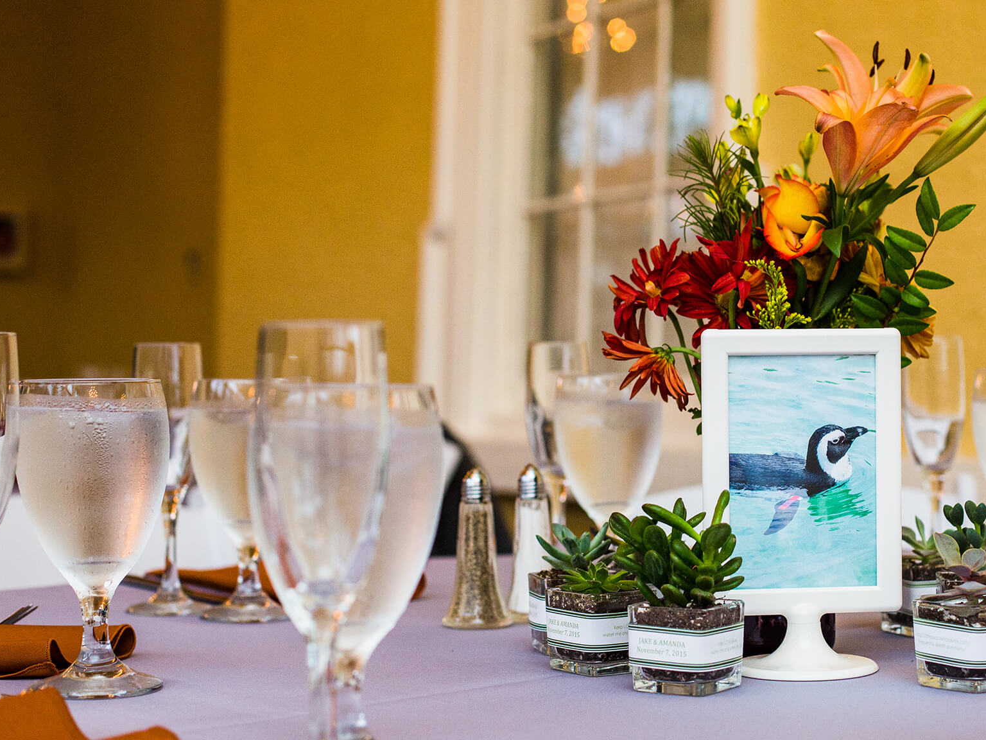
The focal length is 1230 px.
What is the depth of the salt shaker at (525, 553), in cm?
107.2
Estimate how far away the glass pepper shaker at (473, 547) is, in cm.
104.7
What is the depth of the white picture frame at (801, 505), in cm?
85.9
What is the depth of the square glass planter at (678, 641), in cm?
74.9
